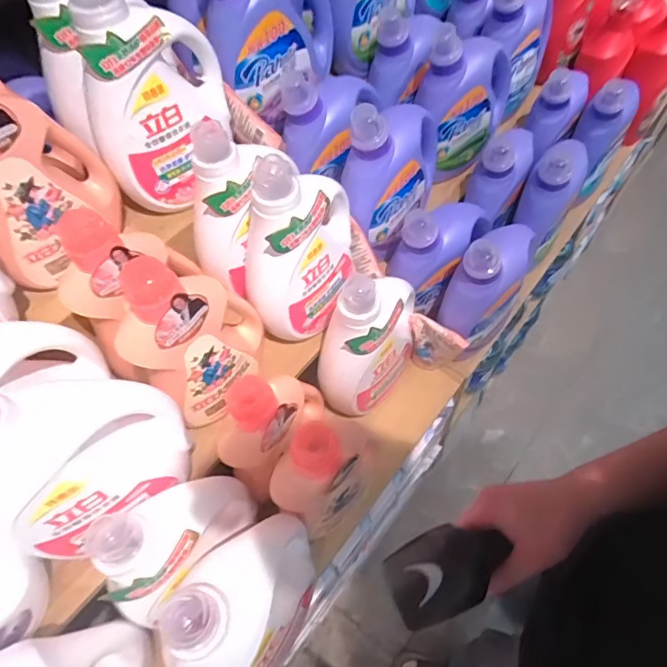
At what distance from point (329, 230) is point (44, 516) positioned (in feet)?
1.751

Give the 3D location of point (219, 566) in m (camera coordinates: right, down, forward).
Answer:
(-0.124, 0.256, 0.547)

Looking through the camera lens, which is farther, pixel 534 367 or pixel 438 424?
pixel 534 367

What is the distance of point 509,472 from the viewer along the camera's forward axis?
1.640 meters

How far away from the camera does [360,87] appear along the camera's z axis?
0.845 meters

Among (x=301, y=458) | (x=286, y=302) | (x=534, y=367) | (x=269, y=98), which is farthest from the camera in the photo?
(x=534, y=367)

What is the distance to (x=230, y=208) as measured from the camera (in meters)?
0.687

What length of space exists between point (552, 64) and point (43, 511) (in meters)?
1.495

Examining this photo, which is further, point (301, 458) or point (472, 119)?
point (472, 119)

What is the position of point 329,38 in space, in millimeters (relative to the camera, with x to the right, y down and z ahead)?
(-6, -533, 875)

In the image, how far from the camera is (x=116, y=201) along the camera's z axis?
2.421 ft

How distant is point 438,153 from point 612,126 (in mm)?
408

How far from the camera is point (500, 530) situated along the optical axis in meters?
0.448

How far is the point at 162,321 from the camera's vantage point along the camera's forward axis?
558mm

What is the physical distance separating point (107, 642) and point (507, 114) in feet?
4.036

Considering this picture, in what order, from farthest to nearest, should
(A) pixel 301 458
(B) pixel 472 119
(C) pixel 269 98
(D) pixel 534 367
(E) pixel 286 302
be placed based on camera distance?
(D) pixel 534 367, (B) pixel 472 119, (C) pixel 269 98, (E) pixel 286 302, (A) pixel 301 458

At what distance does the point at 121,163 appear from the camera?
714mm

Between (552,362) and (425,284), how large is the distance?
142.3 cm

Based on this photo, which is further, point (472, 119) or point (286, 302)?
point (472, 119)

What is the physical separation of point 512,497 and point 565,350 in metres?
1.786

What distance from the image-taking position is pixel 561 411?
2057mm

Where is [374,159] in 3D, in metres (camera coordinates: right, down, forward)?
(0.064, -0.267, 0.740)

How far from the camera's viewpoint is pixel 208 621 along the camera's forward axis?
0.460 m
